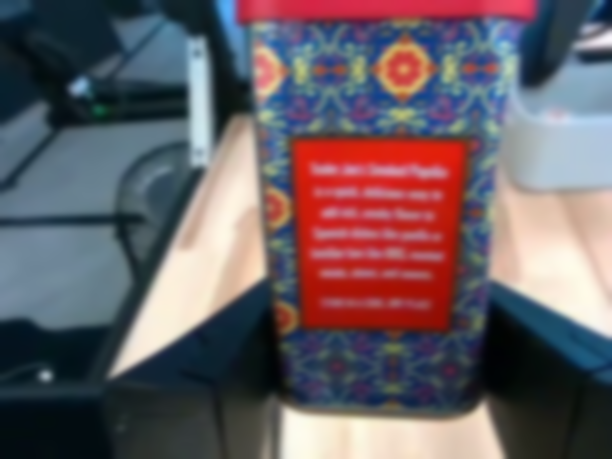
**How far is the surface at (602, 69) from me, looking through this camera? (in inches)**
Roughly 15.9 inches

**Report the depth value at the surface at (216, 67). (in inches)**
Roughly 20.3 inches

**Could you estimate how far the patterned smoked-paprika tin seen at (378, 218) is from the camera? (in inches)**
Roughly 2.8 inches

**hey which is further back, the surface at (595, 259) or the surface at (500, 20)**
The surface at (595, 259)

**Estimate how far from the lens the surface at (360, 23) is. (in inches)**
Roughly 2.5 inches

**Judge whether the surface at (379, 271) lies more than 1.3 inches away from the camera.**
Yep

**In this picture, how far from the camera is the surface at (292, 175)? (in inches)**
Roughly 2.8 inches

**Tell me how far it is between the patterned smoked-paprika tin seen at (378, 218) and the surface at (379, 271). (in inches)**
Roughly 0.4 inches

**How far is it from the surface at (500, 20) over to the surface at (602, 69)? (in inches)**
Roughly 18.2 inches

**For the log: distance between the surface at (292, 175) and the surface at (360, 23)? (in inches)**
Roughly 1.0 inches

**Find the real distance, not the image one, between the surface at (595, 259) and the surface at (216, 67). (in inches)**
Roughly 17.9 inches

